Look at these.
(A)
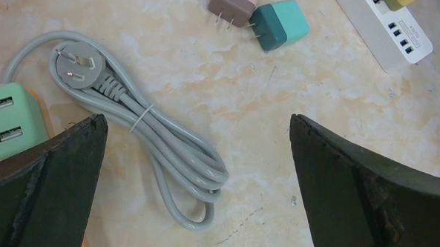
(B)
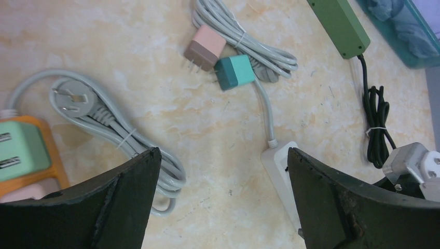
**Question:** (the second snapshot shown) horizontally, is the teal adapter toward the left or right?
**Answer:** left

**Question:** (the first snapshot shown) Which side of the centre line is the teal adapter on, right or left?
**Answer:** left

